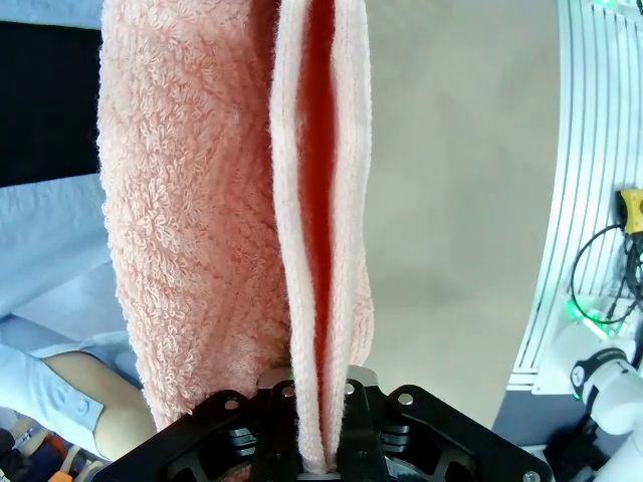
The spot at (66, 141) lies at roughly 14in from the camera.
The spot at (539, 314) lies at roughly 25in from the camera.
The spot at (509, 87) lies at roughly 16in from the camera.
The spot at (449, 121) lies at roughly 17in from the camera.
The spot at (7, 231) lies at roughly 12in from the camera.
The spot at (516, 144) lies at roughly 17in from the camera.
